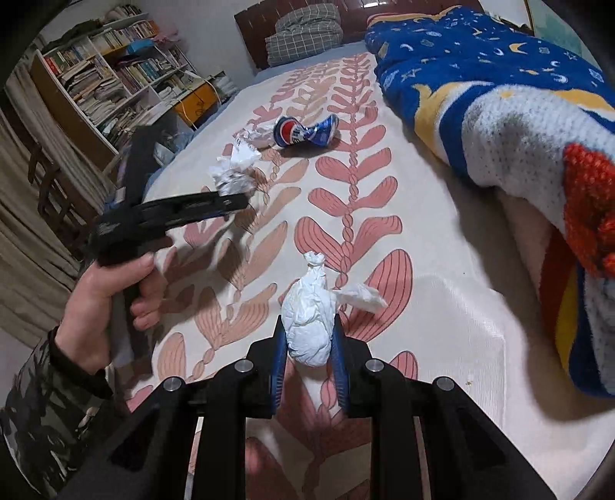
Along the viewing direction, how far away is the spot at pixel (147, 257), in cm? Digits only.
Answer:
16.9
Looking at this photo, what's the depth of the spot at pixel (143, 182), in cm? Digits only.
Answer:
15.7
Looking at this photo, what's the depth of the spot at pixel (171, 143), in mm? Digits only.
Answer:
1135
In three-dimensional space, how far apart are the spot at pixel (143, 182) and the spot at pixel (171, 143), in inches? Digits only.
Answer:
53.9
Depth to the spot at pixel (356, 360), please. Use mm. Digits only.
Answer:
83
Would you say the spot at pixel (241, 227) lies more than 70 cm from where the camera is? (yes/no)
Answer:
No.
